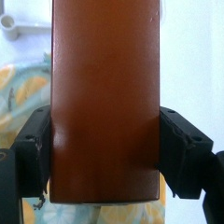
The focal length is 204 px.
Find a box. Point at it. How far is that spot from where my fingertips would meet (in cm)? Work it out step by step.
Where the fingertips would meet: pixel (98, 123), depth: about 11.2 cm
Box: pixel (104, 93), depth: about 8.7 cm
Forward = object depth - fingertip depth = 8.7 - 11.2 = -2.5 cm
Right of the fingertips: about 0.1 cm
Down from the fingertips: about -1.4 cm
Straight-line distance = sqrt(forward^2 + right^2 + down^2) = sqrt((-2.5)^2 + 0.1^2 + (-1.4)^2) = 2.9 cm
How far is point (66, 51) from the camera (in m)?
0.09
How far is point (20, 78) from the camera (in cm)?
20.7
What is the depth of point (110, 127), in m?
0.09
